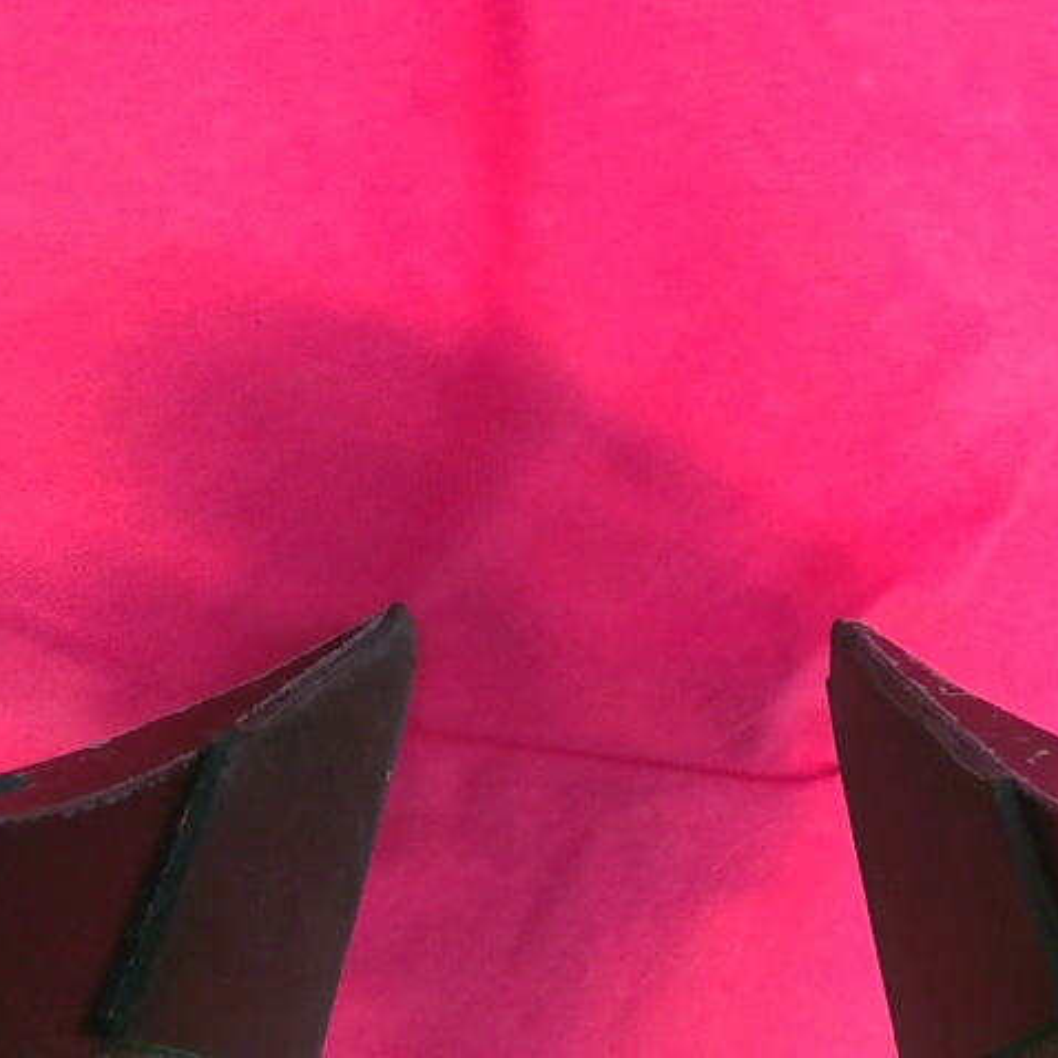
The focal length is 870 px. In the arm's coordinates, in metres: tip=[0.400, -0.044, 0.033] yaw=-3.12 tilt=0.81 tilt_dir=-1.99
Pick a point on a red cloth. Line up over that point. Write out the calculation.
Red cloth: at (634, 337)
Spot straight below the gripper: (585, 611)
Error right in the picture ≈ 0.009 m
Error up in the picture ≈ 0.051 m
Picture right, in the arm's axes = (cos(yaw), sin(yaw)) = (cos(-3.12), sin(-3.12)) = (-1.000, -0.022)
Picture up, in the arm's axes = (-sin(yaw), cos(yaw)) = (0.022, -1.000)
Move = error right × picture right + error up × picture up = 0.009 × (-1.000, -0.022) + 0.051 × (0.022, -1.000) = (-0.008, -0.051) m
New position = tip + move = (0.400, -0.044) + (-0.008, -0.051) = (0.392, -0.095) m
Distance to move = √((-0.008)² + (-0.051)²) = 0.052 m
Already lined up (within 0.02 m)? 0.052 ≥ 0.02, so no
